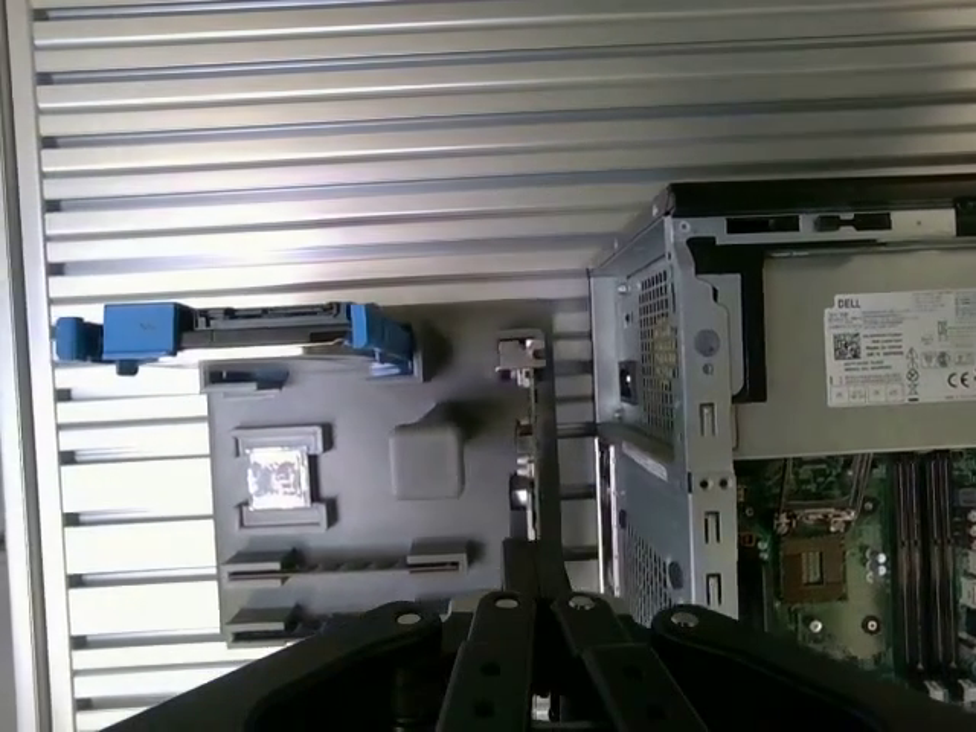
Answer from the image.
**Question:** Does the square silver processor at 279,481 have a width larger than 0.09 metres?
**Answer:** Nope.

